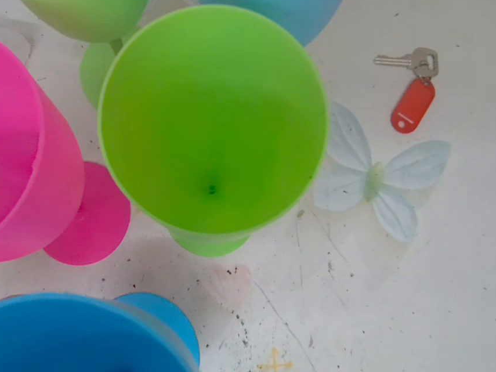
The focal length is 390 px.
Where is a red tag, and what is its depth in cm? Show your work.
Location: (409, 112)
Edge pixels: (397, 131), (428, 81)
Size in the image = √((428 − 397)² + (131 − 81)²) = 59 px
Actual size ≈ 4.7 cm
Distance = focal length × actual size ÷ size in the image = 390 × 4.7 ÷ 59 = 31.1 cm
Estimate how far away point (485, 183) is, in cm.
31.1
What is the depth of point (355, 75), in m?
0.322
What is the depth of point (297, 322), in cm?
29.2
